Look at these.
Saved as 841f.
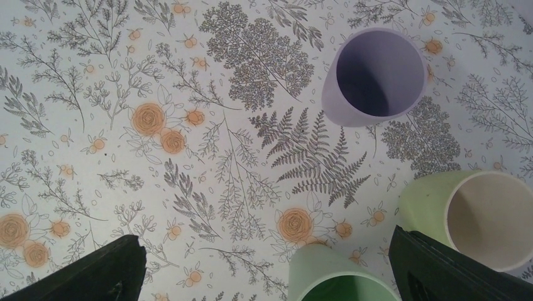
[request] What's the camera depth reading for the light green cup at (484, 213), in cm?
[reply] 26.5
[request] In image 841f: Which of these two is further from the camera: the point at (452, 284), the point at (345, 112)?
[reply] point at (345, 112)
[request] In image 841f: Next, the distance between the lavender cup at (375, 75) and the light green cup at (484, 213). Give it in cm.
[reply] 17.4
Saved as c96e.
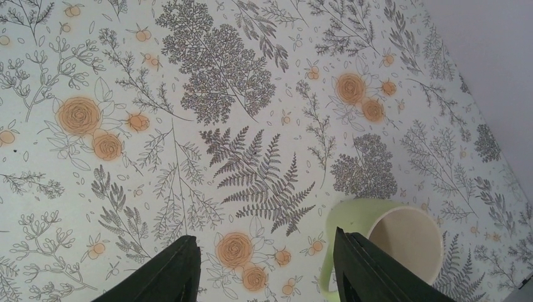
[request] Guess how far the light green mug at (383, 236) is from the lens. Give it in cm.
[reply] 30.8
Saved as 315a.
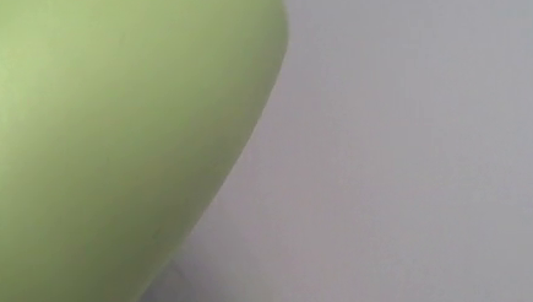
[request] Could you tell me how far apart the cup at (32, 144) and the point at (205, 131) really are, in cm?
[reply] 3.6
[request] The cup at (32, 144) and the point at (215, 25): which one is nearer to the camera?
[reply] cup at (32, 144)
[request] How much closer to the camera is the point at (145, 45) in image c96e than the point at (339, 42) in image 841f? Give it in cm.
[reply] 4.4
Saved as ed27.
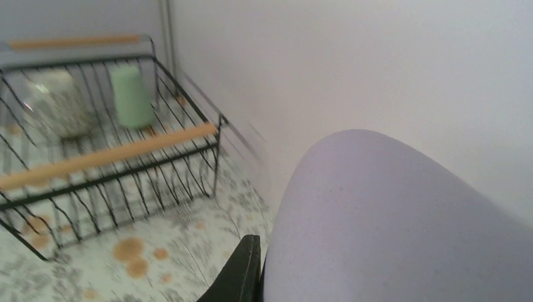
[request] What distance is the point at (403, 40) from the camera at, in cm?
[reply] 22.9
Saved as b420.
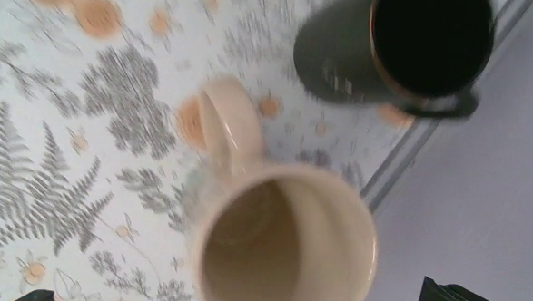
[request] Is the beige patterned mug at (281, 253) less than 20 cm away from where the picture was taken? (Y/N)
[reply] N
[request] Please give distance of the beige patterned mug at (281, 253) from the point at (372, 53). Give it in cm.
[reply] 13.7
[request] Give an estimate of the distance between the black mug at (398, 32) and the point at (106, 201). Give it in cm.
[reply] 24.5
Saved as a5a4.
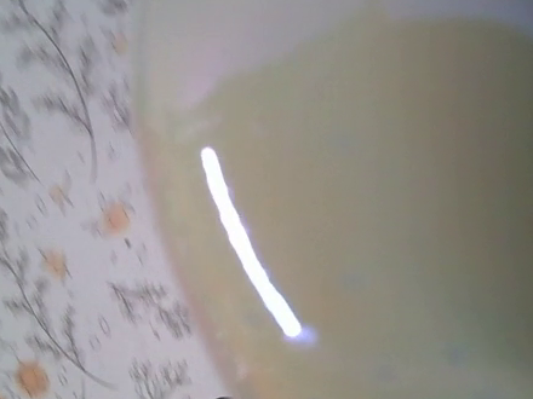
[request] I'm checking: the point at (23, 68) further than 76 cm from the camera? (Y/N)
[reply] N
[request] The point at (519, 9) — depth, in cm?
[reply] 21.3
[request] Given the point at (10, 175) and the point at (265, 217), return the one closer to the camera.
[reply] point at (265, 217)
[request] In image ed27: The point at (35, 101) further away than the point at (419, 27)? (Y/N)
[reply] Y
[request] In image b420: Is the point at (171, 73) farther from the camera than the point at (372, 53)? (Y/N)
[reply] Y
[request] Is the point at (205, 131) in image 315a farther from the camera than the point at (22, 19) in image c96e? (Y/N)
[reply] N
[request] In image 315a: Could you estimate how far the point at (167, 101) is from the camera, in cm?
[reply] 10.5
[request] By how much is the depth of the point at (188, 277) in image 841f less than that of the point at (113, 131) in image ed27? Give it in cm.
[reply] 37.6
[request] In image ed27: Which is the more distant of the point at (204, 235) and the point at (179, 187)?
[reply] point at (179, 187)
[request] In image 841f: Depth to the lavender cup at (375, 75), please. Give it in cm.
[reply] 28.1
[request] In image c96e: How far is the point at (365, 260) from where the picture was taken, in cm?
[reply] 7.5
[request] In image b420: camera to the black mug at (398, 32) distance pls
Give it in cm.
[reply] 28.5
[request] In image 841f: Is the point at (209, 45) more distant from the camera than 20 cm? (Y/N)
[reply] Y
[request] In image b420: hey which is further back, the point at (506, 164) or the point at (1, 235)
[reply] point at (506, 164)
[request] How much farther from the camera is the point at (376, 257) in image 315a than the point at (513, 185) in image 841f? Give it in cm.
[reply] 25.5
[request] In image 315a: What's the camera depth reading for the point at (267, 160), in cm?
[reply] 53.7
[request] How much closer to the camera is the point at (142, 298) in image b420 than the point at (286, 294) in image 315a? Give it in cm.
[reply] 21.8
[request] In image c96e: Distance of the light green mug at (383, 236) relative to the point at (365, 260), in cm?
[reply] 26.4
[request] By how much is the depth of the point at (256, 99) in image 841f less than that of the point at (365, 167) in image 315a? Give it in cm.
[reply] 16.6
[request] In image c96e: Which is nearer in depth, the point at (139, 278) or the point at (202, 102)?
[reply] point at (139, 278)
